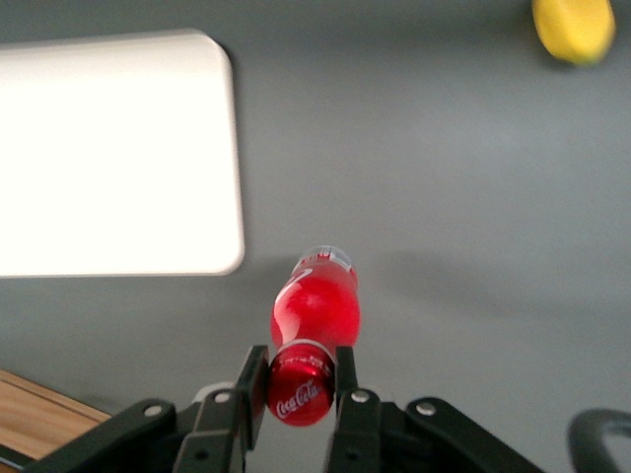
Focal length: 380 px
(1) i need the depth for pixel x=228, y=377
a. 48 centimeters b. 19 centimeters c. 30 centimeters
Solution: a.
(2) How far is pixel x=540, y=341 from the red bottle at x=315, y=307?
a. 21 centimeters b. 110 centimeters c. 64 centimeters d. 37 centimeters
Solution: d.
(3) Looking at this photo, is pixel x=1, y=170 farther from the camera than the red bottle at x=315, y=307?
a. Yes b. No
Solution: a.
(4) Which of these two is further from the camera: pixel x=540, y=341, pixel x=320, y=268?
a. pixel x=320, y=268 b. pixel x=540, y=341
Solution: b.
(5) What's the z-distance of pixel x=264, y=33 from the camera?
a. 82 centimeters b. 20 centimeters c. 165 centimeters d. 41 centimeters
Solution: d.
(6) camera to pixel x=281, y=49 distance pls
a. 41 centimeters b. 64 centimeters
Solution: a.
